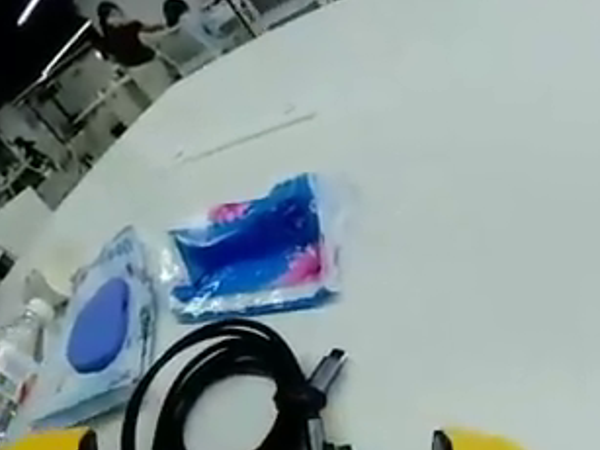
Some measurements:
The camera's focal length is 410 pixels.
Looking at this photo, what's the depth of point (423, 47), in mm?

421 millimeters from the camera.

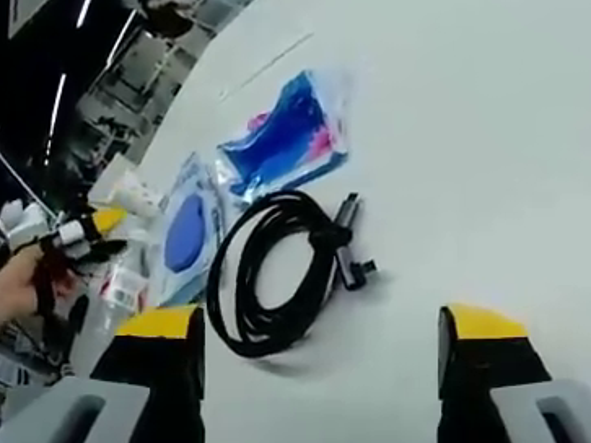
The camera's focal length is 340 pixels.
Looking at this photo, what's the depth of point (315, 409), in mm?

163 millimeters from the camera.

